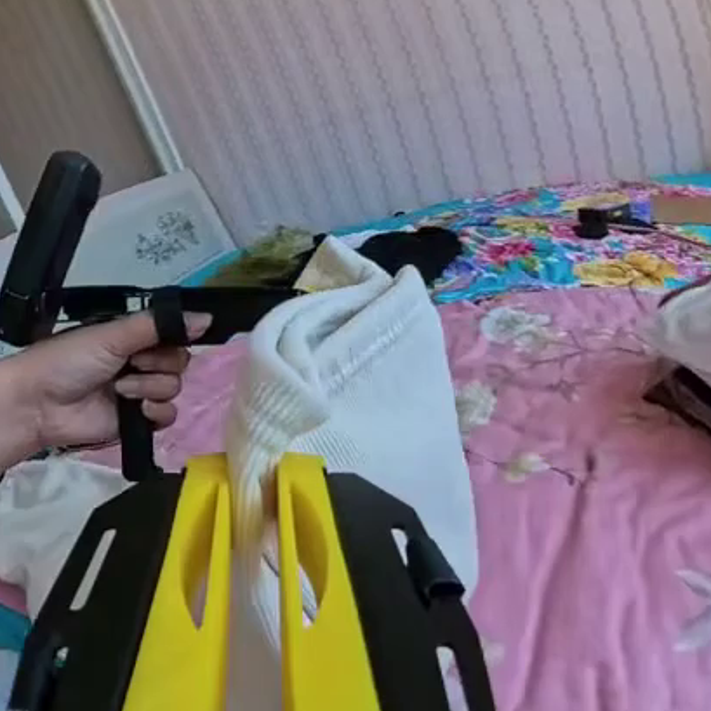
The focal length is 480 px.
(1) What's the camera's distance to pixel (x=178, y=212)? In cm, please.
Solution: It's 269.8 cm away.
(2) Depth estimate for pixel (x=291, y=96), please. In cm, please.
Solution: Its depth is about 254.5 cm.
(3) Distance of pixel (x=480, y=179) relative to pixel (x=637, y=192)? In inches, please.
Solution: Around 32.0 in.
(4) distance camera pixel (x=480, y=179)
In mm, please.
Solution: Close to 2541 mm.
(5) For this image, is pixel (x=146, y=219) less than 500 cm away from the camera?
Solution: Yes.
